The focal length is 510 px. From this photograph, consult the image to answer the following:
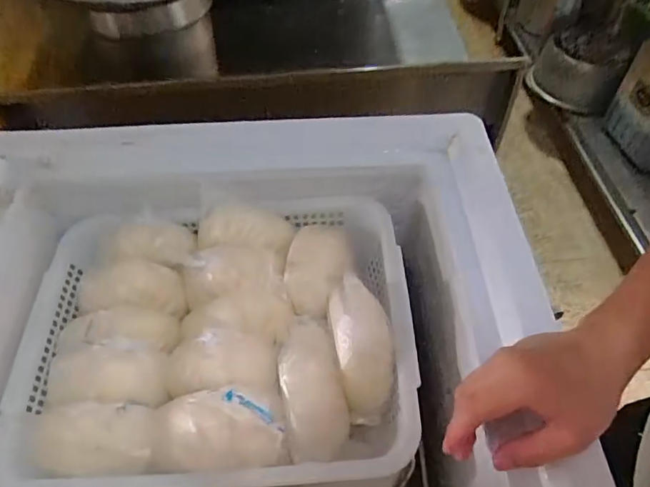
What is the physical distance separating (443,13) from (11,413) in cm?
120.3

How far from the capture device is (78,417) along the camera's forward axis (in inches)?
20.16

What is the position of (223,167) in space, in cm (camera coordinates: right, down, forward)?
(-12.6, -9.4, 63.3)

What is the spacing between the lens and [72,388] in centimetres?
53.5

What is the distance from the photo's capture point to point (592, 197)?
199.1 cm

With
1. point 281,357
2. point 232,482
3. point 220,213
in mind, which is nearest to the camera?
point 232,482

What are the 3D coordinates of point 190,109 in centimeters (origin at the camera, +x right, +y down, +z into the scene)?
(-21.0, -20.9, 79.5)

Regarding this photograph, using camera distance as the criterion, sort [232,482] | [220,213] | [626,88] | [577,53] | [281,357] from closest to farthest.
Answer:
[232,482], [281,357], [220,213], [626,88], [577,53]

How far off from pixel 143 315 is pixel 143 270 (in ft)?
0.20

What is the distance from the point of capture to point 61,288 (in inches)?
25.88

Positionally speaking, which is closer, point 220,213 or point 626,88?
point 220,213

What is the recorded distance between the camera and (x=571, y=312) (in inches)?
64.91

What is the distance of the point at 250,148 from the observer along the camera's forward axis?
2.118ft

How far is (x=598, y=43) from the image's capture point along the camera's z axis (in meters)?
1.98

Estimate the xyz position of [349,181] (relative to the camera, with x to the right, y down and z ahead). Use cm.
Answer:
(3.2, -7.9, 65.6)

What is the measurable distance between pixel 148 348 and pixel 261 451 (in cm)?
17.2

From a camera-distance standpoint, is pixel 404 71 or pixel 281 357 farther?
pixel 404 71

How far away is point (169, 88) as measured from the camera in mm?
737

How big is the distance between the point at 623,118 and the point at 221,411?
1.78m

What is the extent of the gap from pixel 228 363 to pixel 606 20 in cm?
215.6

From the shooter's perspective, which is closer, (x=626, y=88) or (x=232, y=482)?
(x=232, y=482)

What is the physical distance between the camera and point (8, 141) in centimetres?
64.8

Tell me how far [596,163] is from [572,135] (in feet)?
0.47
